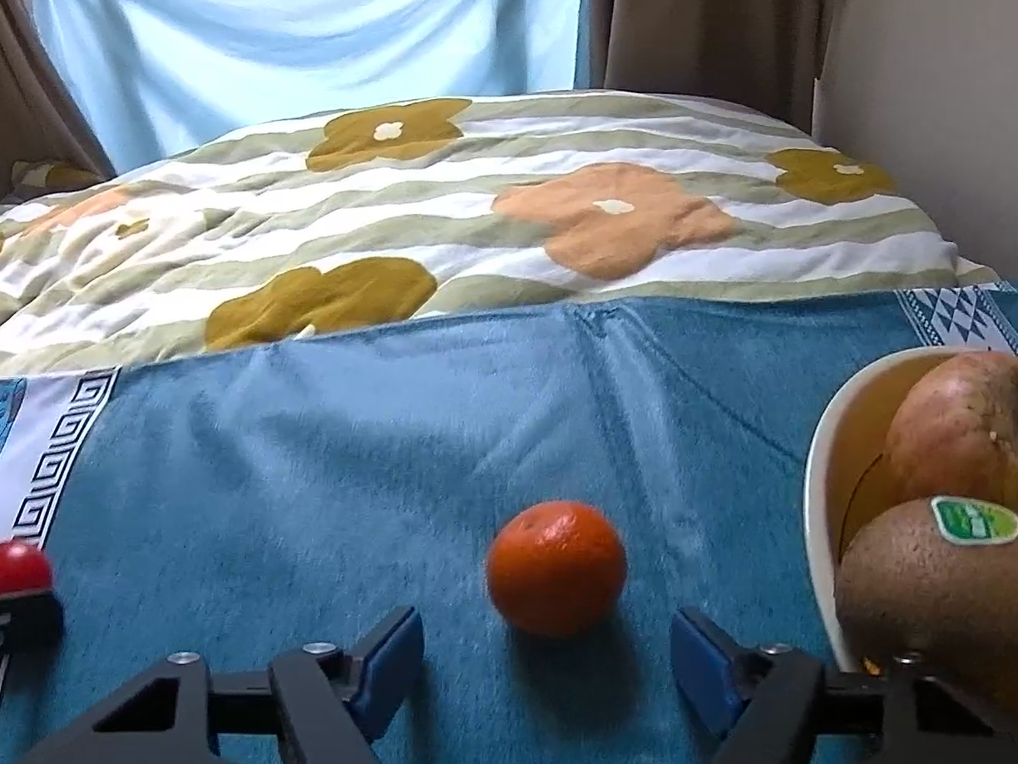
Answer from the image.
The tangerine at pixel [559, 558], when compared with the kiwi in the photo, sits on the left.
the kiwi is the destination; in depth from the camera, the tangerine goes closer
